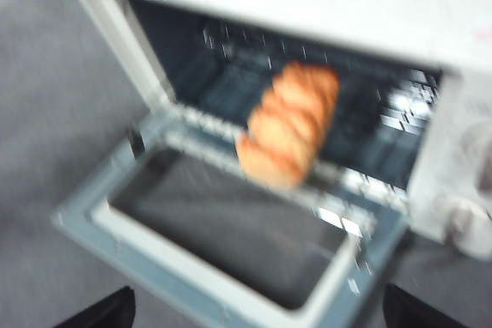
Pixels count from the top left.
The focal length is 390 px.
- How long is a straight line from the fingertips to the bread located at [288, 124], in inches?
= 7.3
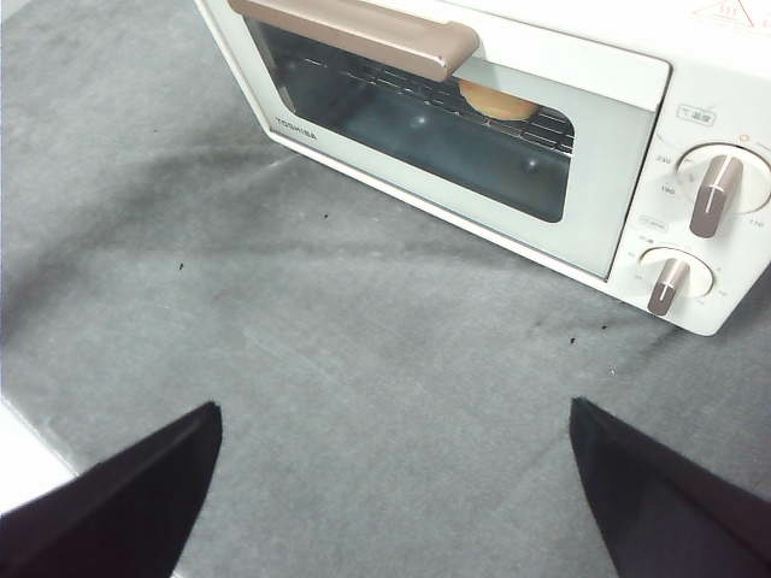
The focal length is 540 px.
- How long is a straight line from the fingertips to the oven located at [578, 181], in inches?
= 7.9
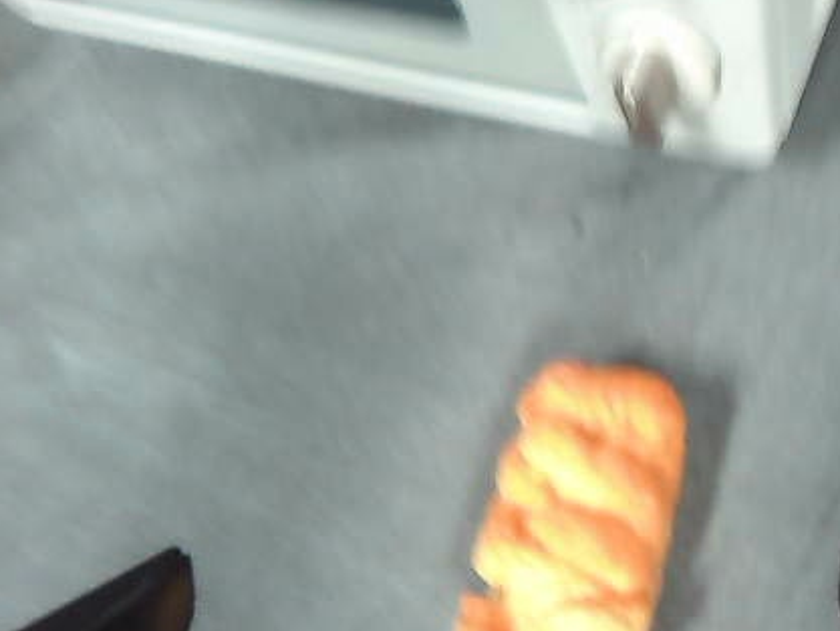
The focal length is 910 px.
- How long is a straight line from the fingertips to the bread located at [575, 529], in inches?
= 6.1
